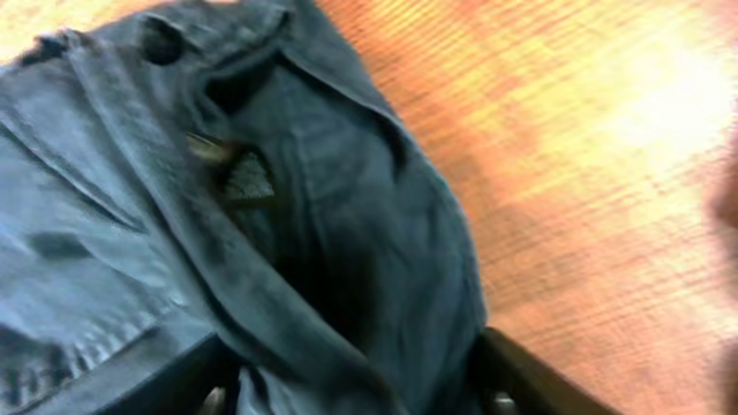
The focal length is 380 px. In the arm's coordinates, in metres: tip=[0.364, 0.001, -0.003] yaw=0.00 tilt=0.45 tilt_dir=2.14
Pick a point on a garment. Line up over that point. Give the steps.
Garment: at (324, 276)
Spot straight below the gripper: (364, 343)
Error right in the picture ≈ -0.010 m
Error up in the picture ≈ 0.017 m
Picture right, in the arm's axes = (cos(yaw), sin(yaw)) = (cos(0.00), sin(0.00)) = (1.000, 0.000)
Picture up, in the arm's axes = (-sin(yaw), cos(yaw)) = (0.000, 1.000)
Move = error right * picture right + error up * picture up = -0.010 * (1.000, 0.000) + 0.017 * (0.000, 1.000) = (-0.010, 0.017) m
Goal = tip + move = (0.364, 0.001) + (-0.010, 0.017) = (0.354, 0.018) m
Distance to move = sqrt((-0.010)^2 + 0.017^2) = 0.01972 m
Already lined up (within 0.02 m)? 0.01972 < 0.02, so yes
